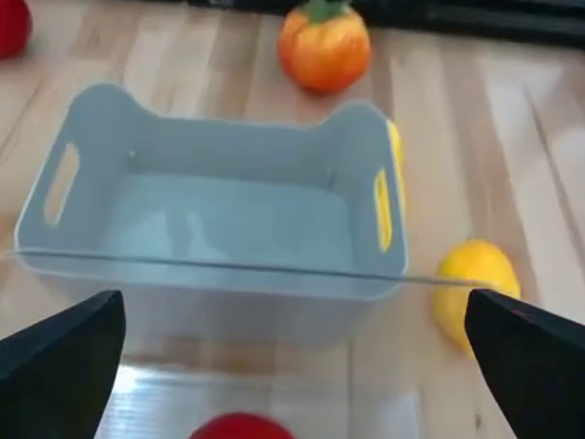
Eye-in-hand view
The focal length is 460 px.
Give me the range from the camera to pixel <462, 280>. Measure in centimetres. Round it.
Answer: I'd say 28 cm.
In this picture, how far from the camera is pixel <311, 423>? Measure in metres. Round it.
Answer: Pixel <311, 423> sits about 0.26 m away.
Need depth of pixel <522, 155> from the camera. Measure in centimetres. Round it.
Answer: The camera is 41 cm from pixel <522, 155>.
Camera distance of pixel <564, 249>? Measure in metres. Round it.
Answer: Looks like 0.35 m.
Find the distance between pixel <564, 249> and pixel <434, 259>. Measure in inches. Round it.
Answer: The distance is about 4 in.
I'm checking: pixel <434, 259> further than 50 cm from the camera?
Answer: No
